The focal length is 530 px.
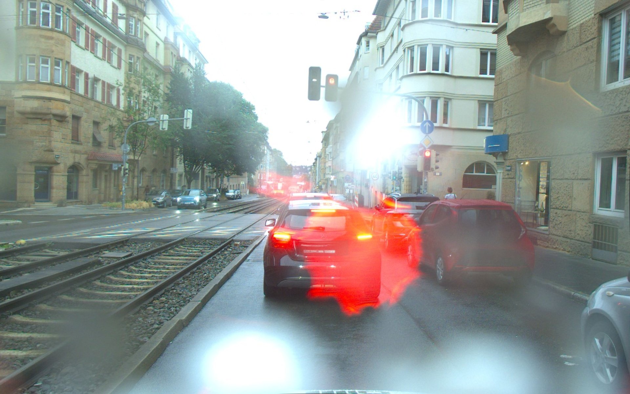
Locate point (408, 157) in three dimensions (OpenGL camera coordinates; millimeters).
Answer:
(5821, 2278, -35065)

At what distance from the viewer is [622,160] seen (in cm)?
1213

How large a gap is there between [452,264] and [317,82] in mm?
14055

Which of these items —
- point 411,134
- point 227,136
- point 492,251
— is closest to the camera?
point 492,251

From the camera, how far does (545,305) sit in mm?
7571

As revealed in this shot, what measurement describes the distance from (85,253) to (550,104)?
13.3m

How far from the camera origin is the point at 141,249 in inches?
572

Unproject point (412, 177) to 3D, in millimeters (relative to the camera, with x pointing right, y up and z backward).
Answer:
(6209, 1064, -35585)

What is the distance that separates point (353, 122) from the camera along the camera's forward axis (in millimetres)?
72531

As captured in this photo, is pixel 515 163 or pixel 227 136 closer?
pixel 515 163

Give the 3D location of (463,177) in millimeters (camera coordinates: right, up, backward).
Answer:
(10637, 1137, -39255)

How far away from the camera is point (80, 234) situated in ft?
54.6

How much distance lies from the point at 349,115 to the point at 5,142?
49.0m

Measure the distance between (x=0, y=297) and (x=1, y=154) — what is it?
2597cm

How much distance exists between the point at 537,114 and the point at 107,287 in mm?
12833

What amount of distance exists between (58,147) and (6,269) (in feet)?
87.0

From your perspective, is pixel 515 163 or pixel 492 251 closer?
pixel 492 251

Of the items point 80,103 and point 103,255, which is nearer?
point 103,255

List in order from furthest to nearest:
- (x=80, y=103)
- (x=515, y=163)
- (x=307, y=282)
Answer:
(x=80, y=103) → (x=515, y=163) → (x=307, y=282)

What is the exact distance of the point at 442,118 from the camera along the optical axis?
3400cm

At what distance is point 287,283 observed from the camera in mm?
7568

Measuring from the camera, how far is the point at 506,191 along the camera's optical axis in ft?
59.7

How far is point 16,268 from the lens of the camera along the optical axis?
968 cm
